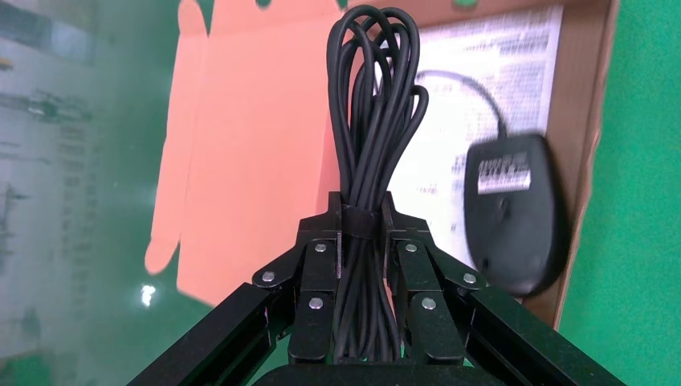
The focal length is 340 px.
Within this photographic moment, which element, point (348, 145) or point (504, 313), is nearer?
point (504, 313)

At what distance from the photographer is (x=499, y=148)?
0.685 feet

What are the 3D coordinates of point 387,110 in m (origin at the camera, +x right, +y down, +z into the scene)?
(0.022, -0.035, 0.144)

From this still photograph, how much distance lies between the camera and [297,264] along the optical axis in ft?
0.367

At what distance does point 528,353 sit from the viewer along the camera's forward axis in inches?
3.28

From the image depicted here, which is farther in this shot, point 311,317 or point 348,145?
point 348,145

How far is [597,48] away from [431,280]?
187 millimetres

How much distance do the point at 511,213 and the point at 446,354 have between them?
14.6 centimetres

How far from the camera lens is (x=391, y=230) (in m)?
0.133

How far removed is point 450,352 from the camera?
78 mm

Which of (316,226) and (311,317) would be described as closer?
(311,317)

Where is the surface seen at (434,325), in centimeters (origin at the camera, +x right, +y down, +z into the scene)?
(2.5, 3.3, 8.6)

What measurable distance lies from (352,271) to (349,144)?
5.6cm

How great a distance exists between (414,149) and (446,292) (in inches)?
6.11

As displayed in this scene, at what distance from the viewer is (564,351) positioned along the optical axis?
0.267 ft

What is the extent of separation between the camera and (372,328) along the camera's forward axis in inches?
5.95

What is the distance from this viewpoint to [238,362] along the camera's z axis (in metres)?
0.091

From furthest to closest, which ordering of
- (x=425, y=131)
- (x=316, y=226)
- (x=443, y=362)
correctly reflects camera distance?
(x=425, y=131)
(x=316, y=226)
(x=443, y=362)

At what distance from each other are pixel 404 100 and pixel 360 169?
34mm

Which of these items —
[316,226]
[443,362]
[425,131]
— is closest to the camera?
[443,362]

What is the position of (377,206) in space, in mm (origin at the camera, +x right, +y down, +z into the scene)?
(19, 6, 154)

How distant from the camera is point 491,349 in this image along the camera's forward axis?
0.315 ft
